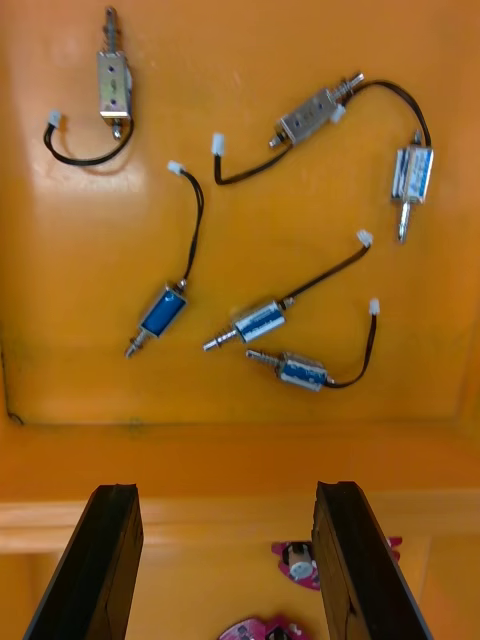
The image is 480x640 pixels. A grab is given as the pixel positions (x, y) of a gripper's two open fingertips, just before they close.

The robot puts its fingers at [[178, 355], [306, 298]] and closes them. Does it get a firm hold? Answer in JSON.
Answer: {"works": false, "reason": "blocked"}

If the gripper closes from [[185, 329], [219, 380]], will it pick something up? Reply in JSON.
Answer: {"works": false, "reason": "slips"}

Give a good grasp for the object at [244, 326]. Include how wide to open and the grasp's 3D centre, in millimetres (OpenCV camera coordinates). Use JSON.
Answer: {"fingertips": [[226, 301], [254, 352]], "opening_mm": 38, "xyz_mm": [6, 10, 242]}

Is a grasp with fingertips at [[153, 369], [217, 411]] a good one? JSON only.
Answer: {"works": false, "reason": "misses"}

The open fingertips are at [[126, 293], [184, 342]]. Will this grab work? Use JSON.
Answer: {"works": true}

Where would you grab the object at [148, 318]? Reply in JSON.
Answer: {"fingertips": [[128, 306], [177, 341]]}

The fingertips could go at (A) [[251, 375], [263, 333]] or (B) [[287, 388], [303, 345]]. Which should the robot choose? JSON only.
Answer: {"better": "B", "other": "blocked"}

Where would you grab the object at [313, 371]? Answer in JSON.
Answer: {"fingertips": [[289, 395], [312, 341]]}

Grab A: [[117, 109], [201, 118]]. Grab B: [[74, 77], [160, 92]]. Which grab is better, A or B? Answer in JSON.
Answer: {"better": "B", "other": "finger_hits_object"}

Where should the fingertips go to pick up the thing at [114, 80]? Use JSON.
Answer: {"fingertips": [[83, 107], [154, 109]]}

